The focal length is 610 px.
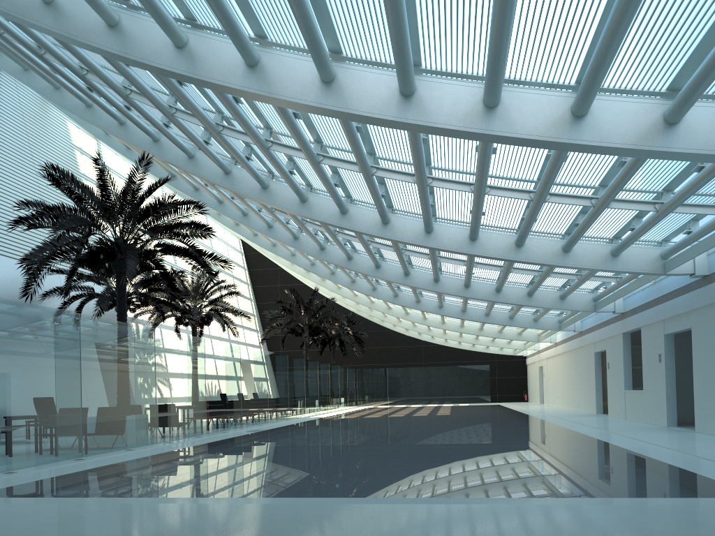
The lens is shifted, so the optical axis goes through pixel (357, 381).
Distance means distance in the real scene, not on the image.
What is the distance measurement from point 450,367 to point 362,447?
30903 millimetres

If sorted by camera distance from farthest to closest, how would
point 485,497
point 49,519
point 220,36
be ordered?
point 220,36
point 485,497
point 49,519

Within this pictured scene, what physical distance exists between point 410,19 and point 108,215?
31.5 feet

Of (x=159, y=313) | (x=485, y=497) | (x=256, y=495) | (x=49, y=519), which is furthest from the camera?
(x=159, y=313)

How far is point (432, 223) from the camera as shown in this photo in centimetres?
1252

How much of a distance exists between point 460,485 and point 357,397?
3597 centimetres

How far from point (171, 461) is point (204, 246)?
1168 inches

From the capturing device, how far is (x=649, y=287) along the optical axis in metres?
15.8

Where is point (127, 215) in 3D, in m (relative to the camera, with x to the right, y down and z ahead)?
(-4.91, -3.54, 12.98)

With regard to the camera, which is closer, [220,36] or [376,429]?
[220,36]

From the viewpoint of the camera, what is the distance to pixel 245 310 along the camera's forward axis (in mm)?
42660

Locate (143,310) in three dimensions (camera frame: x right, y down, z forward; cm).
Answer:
(-905, -300, 2574)

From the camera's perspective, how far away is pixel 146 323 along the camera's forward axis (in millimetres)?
27626

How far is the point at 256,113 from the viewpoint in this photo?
32.8ft

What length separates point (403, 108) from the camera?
6.96 m

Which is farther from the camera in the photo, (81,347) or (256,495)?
(81,347)

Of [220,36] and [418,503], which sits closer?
[418,503]

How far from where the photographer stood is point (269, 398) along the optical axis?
890 inches

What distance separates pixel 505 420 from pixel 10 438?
15.2 metres

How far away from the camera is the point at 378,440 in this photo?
13.8m

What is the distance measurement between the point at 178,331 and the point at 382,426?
13512mm

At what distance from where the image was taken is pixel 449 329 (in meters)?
31.0

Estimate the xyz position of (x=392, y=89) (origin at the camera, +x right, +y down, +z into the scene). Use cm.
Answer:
(40, -334, 698)
